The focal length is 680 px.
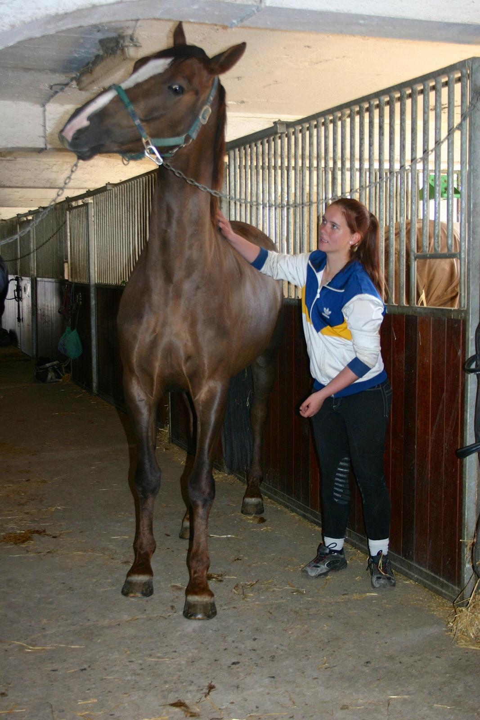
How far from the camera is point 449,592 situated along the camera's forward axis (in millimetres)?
2592

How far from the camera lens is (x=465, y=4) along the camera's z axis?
85.2 inches

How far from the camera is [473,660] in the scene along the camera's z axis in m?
2.20

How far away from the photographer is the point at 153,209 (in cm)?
266

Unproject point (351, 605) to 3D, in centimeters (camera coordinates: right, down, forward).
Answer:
(42, 94, 260)

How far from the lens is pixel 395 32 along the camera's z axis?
227 cm

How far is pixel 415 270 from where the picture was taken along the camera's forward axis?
274 centimetres

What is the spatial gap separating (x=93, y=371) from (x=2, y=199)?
507 cm

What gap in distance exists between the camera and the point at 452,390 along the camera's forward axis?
2547mm

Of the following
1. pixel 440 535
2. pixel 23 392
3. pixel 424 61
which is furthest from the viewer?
pixel 23 392

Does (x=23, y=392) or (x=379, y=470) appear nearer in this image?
(x=379, y=470)

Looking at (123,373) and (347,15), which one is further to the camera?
(123,373)

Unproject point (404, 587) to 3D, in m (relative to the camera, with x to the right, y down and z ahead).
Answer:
(0.66, 0.92, 2.76)

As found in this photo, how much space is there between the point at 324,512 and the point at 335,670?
2.84ft

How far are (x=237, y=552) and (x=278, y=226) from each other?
1.80m

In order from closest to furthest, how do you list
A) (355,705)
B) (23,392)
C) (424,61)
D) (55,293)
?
(355,705) → (424,61) → (23,392) → (55,293)

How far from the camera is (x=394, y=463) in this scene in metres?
2.92

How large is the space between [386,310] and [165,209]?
3.35 feet

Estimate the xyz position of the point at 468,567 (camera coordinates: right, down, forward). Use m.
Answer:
(0.84, 0.76, 2.50)

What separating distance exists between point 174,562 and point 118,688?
1.00 m

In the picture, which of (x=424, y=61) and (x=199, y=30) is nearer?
(x=199, y=30)

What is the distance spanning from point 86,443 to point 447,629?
3422 millimetres

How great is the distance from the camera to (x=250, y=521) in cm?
356
